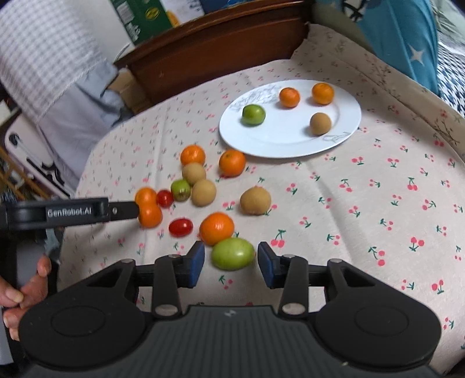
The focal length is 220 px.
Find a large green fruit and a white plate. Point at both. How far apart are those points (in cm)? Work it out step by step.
Large green fruit: pixel (232, 253), depth ≈ 16.8 cm
White plate: pixel (279, 142), depth ≈ 25.5 cm
Difference across the image ≈ 12.5 cm
Depth difference = 25.5 - 16.8 = 8.7 cm
Distance = sqrt(difference across the image^2 + depth difference^2) = sqrt(12.5^2 + 8.7^2) = 15.2 cm
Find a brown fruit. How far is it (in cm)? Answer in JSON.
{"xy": [320, 124], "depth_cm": 22.7}
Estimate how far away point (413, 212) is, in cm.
14.5
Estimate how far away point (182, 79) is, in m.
0.471
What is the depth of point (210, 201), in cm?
23.3
